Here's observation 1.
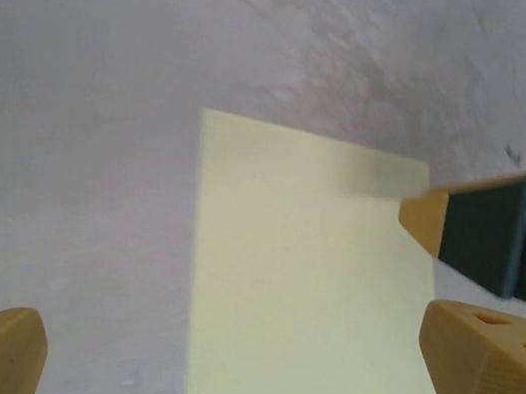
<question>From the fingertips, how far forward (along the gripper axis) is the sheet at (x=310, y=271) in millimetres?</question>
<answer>Approx. 115 millimeters.</answer>
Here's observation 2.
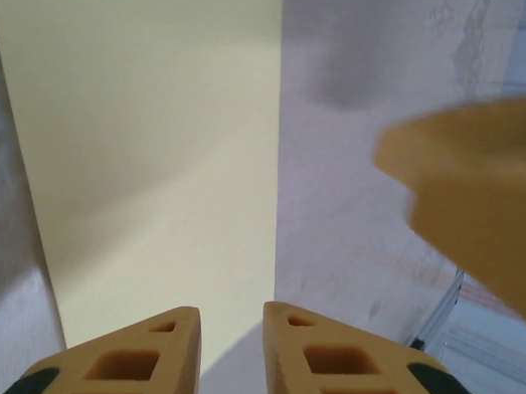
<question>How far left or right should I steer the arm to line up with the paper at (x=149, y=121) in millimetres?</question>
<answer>23 millimeters left or so.</answer>
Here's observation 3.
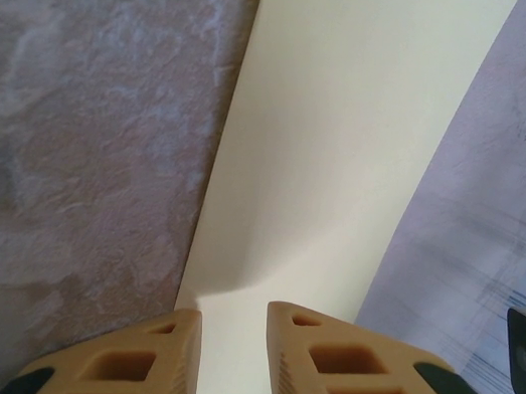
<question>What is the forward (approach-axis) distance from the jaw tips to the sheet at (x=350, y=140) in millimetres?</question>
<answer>26 millimeters ahead.</answer>
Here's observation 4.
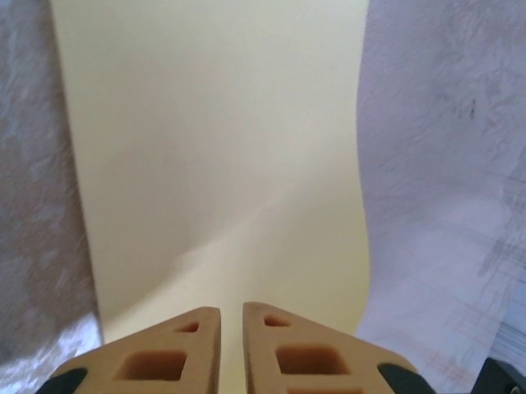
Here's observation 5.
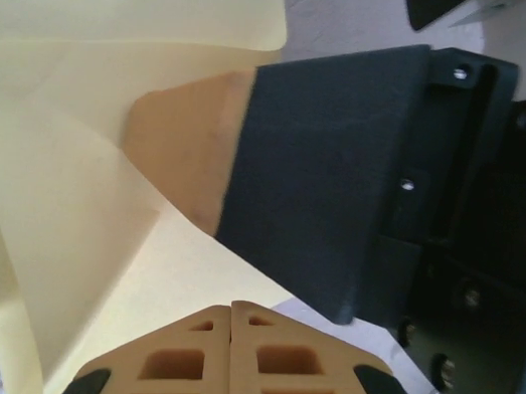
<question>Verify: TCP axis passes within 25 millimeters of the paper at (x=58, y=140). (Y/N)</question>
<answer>N</answer>
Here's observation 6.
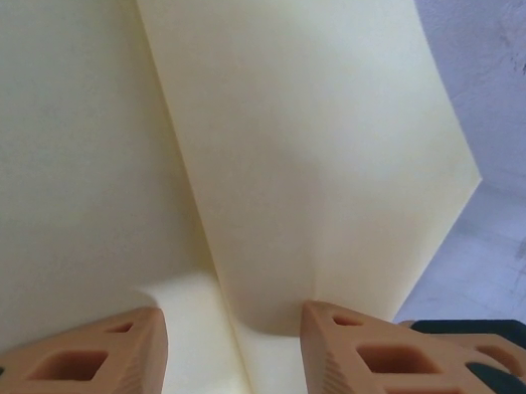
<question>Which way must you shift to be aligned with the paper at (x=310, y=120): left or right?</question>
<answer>Right for the paper at (x=310, y=120).</answer>
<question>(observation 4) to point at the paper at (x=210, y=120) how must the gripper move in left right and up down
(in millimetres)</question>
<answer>Needs 5 millimeters left and 42 millimeters up to point at the paper at (x=210, y=120).</answer>
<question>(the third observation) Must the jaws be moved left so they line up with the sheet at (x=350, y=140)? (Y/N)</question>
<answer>N</answer>
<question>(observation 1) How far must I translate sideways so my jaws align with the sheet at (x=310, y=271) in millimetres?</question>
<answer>About 49 millimeters right.</answer>
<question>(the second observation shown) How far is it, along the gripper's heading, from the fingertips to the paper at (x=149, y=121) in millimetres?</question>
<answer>Around 38 millimeters forward.</answer>
